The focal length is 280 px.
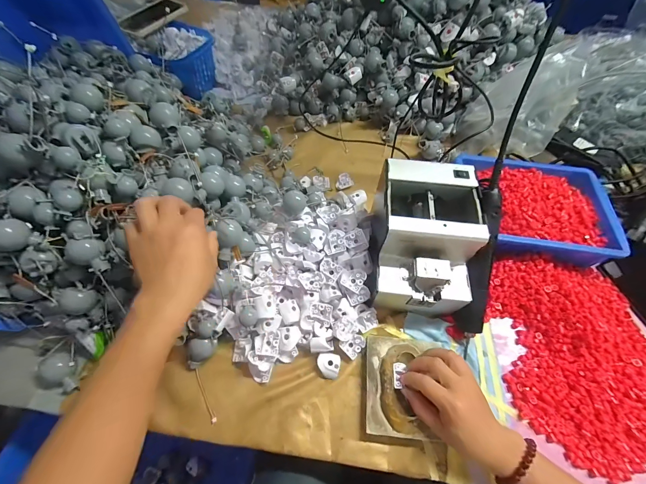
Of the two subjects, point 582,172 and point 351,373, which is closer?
point 351,373

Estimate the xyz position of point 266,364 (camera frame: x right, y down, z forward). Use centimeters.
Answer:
(-7.6, 16.5, 38.1)

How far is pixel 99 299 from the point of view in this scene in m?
0.363

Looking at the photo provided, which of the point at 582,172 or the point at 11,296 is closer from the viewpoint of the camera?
the point at 11,296

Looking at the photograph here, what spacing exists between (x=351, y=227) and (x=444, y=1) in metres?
0.551

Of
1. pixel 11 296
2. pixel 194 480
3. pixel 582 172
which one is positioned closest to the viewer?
pixel 11 296

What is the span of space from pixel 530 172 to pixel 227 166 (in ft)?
1.816

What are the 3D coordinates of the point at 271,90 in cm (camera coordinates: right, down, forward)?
(-12.8, -37.5, 70.3)

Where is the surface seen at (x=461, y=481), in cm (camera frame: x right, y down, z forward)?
(16.6, 28.8, 34.1)

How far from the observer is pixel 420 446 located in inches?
14.08

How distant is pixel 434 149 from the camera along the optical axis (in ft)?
1.955

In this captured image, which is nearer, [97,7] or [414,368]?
[414,368]

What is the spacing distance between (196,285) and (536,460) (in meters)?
0.394

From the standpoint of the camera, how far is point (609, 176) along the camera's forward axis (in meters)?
0.547

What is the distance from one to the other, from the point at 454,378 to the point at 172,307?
0.317 metres

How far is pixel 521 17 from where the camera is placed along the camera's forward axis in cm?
59.1

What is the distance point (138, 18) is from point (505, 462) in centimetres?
108.3

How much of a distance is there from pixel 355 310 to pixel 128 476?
283 millimetres

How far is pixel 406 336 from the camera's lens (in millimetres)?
414

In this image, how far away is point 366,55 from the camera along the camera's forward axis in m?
0.646

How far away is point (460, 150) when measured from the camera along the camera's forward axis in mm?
629

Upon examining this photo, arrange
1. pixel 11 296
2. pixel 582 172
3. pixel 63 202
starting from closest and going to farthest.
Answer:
1. pixel 63 202
2. pixel 11 296
3. pixel 582 172

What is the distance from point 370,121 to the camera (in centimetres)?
68.7
